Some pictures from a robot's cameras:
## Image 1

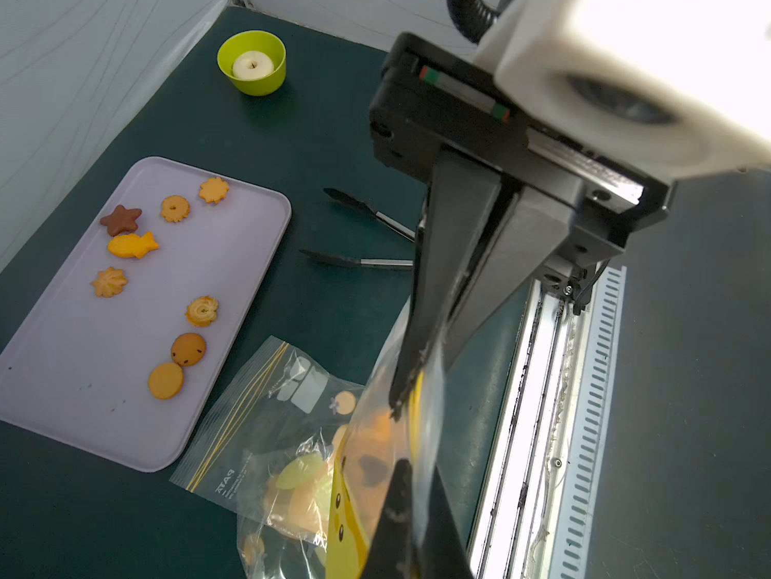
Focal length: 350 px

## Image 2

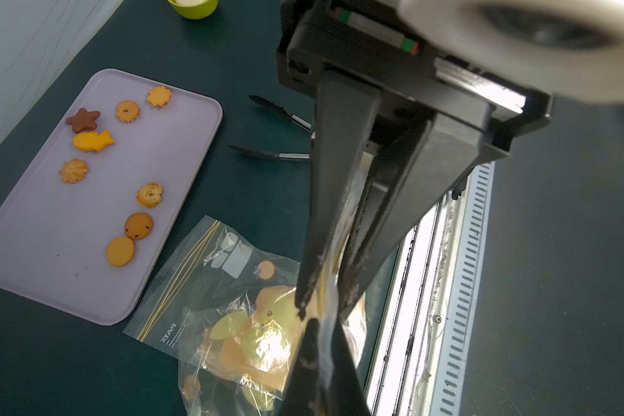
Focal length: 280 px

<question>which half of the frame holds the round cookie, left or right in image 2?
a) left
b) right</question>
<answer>a) left</answer>
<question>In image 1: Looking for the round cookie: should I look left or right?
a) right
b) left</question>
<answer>b) left</answer>
